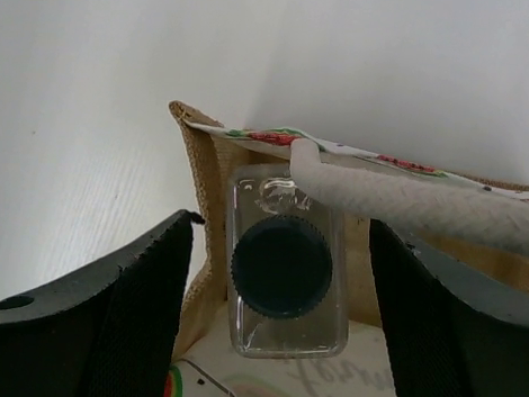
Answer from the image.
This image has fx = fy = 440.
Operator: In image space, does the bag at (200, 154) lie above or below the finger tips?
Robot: In the picture, the bag at (200, 154) is above the finger tips.
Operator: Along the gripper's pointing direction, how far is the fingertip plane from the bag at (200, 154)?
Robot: 4.1 cm more.
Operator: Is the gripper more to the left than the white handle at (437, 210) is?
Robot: yep
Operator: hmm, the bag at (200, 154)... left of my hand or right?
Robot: The answer is left.
